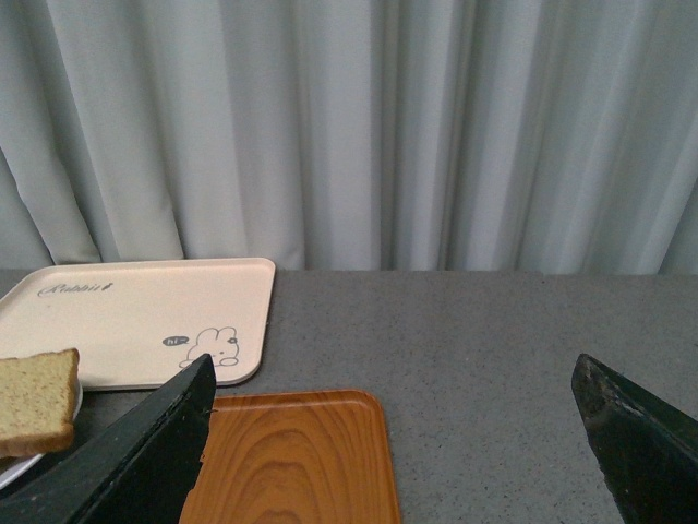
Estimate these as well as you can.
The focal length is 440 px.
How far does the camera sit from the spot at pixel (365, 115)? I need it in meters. 0.580 m
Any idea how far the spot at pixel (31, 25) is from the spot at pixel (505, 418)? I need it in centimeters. 71.2 cm
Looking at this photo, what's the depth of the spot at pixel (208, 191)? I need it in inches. 24.9 in
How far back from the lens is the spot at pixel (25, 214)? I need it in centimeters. 63.2 cm
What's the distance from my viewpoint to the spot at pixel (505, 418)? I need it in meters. 0.438 m
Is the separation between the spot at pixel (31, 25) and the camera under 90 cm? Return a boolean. true
